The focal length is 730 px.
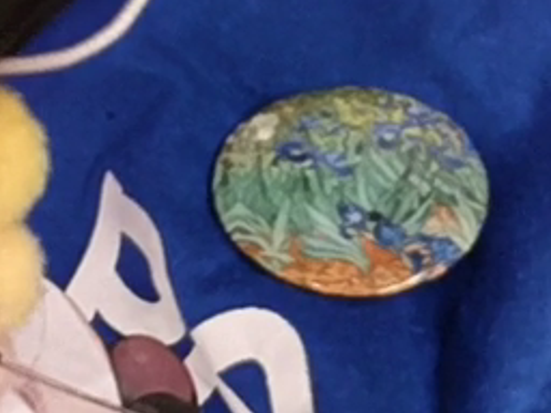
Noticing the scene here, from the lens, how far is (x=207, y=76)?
130 mm

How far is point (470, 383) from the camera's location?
109 mm

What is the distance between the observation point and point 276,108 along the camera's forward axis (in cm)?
12.3

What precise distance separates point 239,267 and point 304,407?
0.082ft

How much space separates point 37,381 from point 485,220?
0.08 meters

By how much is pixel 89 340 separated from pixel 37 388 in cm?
1.3

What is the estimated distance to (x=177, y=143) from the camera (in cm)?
12.7

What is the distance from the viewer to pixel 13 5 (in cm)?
5.9

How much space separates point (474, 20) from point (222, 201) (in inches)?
2.22

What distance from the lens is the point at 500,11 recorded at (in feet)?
0.42

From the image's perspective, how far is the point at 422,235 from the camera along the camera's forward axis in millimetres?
114

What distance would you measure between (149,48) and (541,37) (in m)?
0.07

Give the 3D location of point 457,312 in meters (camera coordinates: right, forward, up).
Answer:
(0.029, 0.115, -0.017)

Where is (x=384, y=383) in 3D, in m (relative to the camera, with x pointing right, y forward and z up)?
(0.017, 0.113, -0.028)

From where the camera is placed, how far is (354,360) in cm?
11.5

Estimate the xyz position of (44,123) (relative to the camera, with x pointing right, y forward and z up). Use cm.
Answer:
(-4.2, 12.9, 1.5)

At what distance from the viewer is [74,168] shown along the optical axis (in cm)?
12.7
